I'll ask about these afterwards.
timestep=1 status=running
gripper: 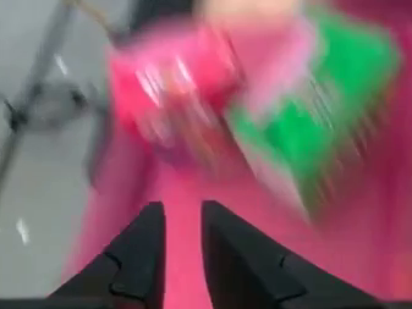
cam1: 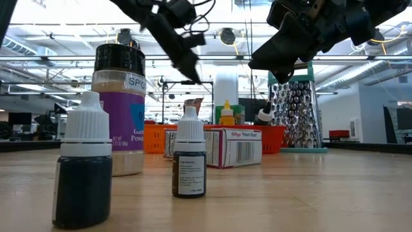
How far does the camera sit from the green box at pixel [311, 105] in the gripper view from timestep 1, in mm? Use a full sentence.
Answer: The picture puts the green box at pixel [311, 105] in the gripper view from timestep 1 at a depth of 199mm.
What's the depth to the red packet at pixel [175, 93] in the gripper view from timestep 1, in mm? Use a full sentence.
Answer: The red packet at pixel [175, 93] in the gripper view from timestep 1 appears at a camera distance of 204mm.
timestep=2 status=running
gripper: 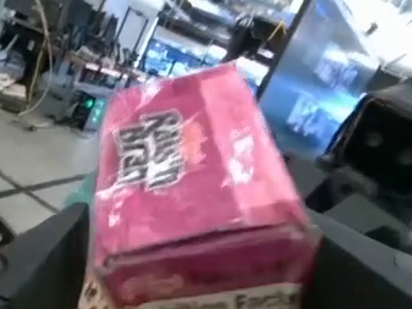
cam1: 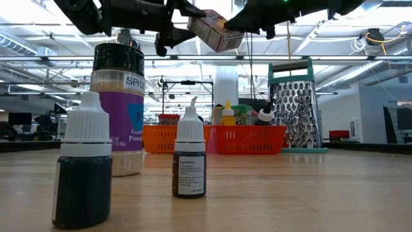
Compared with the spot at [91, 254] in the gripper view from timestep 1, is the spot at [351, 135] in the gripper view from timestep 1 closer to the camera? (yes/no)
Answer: yes
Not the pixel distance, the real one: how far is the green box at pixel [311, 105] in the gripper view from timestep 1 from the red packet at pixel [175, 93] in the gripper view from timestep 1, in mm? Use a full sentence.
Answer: The real-world distance between the green box at pixel [311, 105] in the gripper view from timestep 1 and the red packet at pixel [175, 93] in the gripper view from timestep 1 is approximately 66mm.
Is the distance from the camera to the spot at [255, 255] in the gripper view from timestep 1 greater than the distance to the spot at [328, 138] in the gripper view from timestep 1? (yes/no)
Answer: no
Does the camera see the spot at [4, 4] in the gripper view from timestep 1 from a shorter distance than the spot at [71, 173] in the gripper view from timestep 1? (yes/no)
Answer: no
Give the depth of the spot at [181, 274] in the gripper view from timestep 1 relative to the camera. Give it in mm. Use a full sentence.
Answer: Seen from the camera, the spot at [181, 274] in the gripper view from timestep 1 lies at a depth of 293mm.
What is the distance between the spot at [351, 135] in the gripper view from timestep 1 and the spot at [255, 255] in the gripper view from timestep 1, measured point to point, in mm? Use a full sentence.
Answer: distance from the spot at [351, 135] in the gripper view from timestep 1 to the spot at [255, 255] in the gripper view from timestep 1 is roughly 167mm
